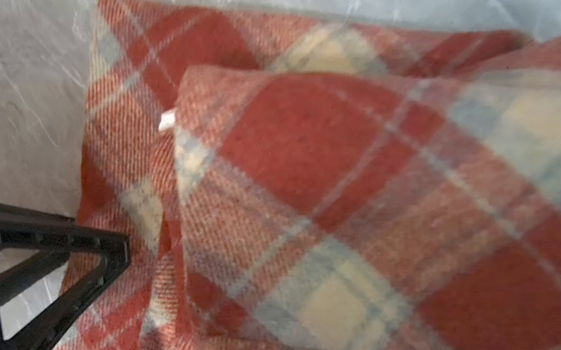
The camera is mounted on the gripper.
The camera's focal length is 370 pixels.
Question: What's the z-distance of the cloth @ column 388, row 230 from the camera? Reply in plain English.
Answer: The estimated depth of the cloth @ column 388, row 230 from the camera is 0.136 m.

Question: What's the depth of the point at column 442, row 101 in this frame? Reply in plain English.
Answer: The image puts the point at column 442, row 101 at a depth of 0.131 m.

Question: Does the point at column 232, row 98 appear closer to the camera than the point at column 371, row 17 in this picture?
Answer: Yep

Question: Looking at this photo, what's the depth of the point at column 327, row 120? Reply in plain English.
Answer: In camera coordinates, the point at column 327, row 120 has a depth of 0.124 m.

